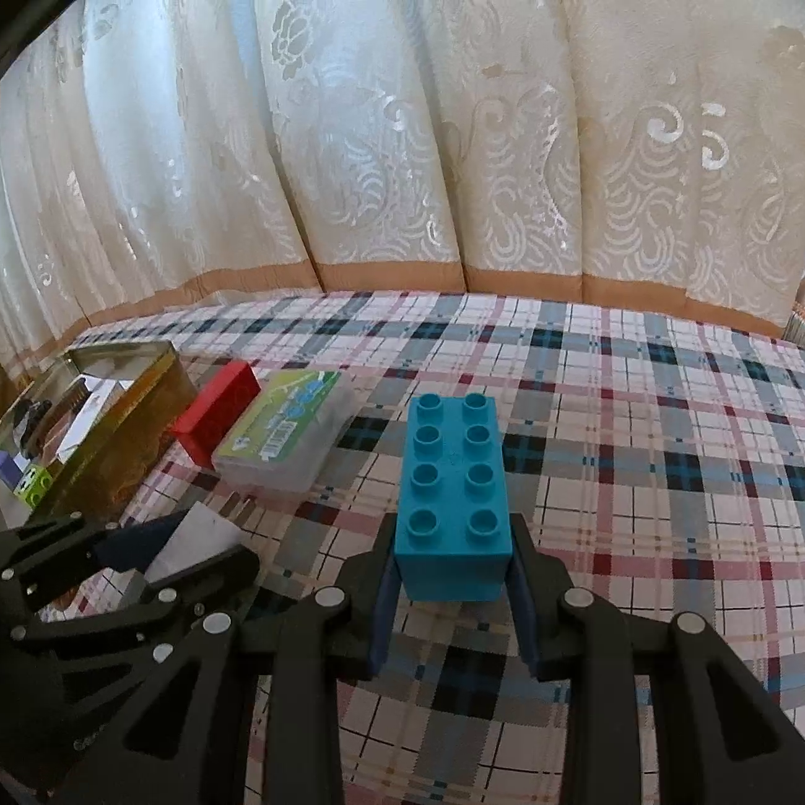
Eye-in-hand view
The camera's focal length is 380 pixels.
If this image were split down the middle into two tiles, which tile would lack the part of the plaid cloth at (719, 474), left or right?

left

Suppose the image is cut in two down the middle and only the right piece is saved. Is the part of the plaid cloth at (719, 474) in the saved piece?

yes

